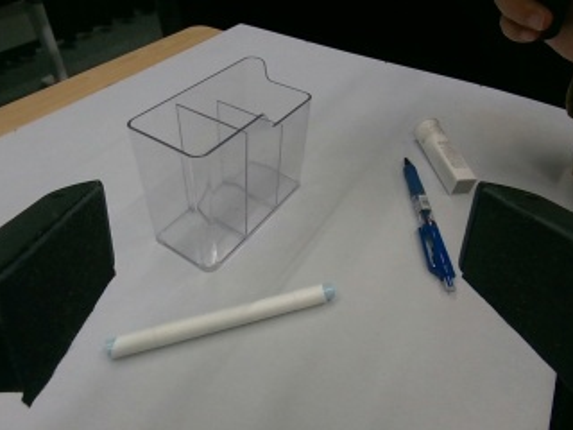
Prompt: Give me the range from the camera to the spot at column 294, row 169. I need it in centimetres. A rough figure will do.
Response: About 32 centimetres.

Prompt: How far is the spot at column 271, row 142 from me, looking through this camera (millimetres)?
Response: Estimated at 264 millimetres.

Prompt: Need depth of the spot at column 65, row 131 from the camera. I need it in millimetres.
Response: Approximately 390 millimetres.

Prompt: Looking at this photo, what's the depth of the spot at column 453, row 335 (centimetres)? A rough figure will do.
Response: Roughly 25 centimetres.

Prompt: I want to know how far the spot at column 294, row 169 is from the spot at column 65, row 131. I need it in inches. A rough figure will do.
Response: My estimate is 10 inches.

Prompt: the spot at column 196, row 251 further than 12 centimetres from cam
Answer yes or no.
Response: Yes

